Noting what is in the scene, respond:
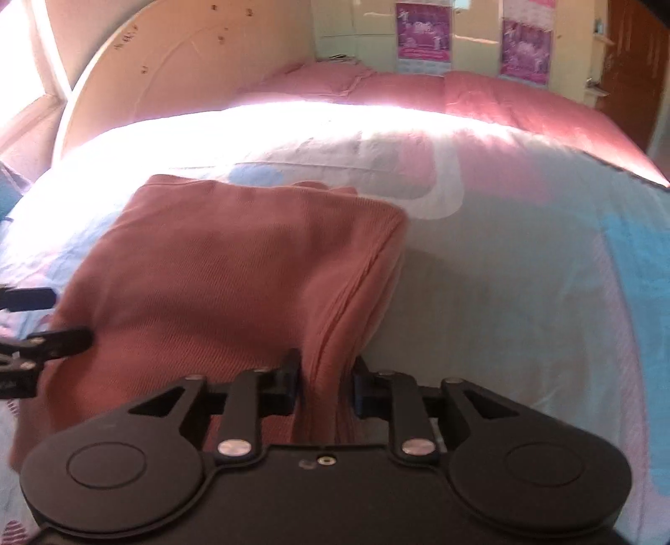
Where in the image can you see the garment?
(230, 273)

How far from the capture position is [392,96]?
116.4 cm

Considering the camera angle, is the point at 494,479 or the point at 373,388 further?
the point at 373,388

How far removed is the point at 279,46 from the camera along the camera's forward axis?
1.372 m

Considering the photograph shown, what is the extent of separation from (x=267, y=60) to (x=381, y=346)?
175.5 cm

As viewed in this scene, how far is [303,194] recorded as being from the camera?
19.2 centimetres

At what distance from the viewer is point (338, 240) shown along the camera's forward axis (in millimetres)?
171

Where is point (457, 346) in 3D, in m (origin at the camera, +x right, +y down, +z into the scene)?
(0.075, 0.033, 0.173)

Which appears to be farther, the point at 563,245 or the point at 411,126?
the point at 411,126

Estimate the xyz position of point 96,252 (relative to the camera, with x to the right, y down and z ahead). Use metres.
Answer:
(-0.165, -0.027, 0.171)

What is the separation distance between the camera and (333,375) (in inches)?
4.62

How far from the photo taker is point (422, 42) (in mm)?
1637

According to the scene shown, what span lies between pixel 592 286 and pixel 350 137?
0.297 metres

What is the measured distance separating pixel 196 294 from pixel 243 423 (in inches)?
4.12

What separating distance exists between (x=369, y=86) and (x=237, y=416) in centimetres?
161.7

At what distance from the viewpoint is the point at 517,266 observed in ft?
0.663

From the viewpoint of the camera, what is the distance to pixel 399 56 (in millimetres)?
1774

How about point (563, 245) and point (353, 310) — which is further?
point (563, 245)
